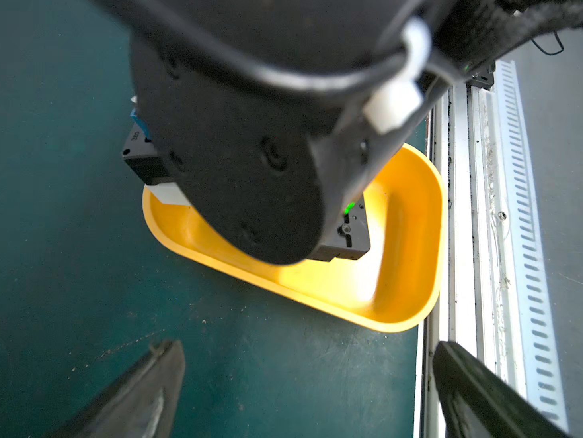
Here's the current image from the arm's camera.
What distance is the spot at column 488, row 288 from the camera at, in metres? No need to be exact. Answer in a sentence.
The distance from the camera to the spot at column 488, row 288 comes out to 0.27 metres.
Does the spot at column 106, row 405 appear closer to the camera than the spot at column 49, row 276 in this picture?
Yes
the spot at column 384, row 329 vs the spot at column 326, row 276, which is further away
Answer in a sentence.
Of the spot at column 384, row 329 and the spot at column 326, row 276, the one sitting further away is the spot at column 326, row 276.
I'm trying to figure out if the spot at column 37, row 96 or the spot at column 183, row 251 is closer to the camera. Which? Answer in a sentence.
Between the spot at column 37, row 96 and the spot at column 183, row 251, the one closer to the camera is the spot at column 183, row 251.
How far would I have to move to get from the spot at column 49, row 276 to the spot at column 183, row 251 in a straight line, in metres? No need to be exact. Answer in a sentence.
From the spot at column 49, row 276 to the spot at column 183, row 251 it is 0.14 metres.
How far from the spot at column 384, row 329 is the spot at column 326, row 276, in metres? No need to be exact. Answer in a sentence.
Measured point to point, the spot at column 326, row 276 and the spot at column 384, row 329 are 0.08 metres apart.
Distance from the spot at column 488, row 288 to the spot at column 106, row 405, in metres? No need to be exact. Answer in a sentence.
A string stretched from the spot at column 106, row 405 to the spot at column 488, row 288 would measure 0.33 metres.
